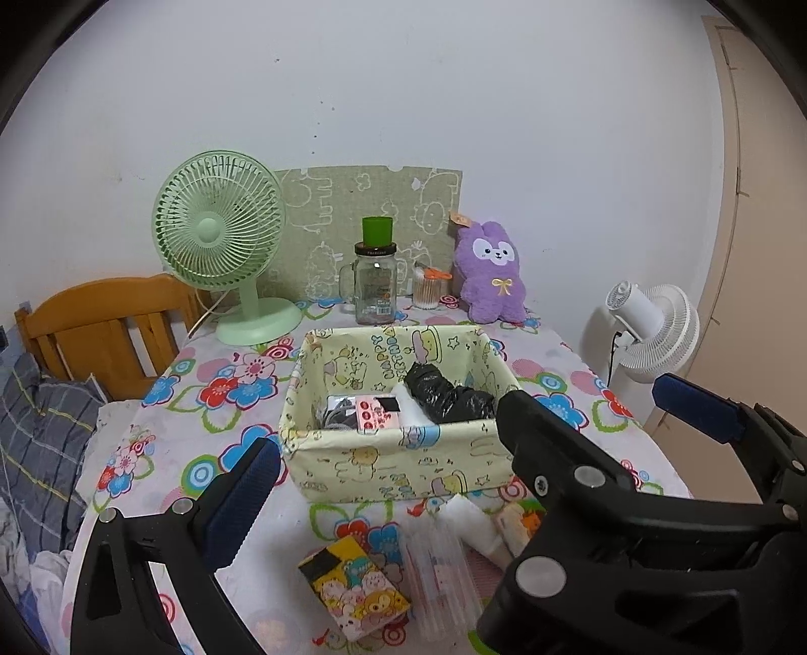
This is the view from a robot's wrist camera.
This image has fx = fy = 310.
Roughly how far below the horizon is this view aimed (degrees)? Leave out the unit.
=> 28
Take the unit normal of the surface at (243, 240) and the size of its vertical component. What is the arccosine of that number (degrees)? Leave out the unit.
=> 76
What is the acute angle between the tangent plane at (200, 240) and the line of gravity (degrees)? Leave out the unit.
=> 9
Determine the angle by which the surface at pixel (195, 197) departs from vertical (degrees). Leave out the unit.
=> 11
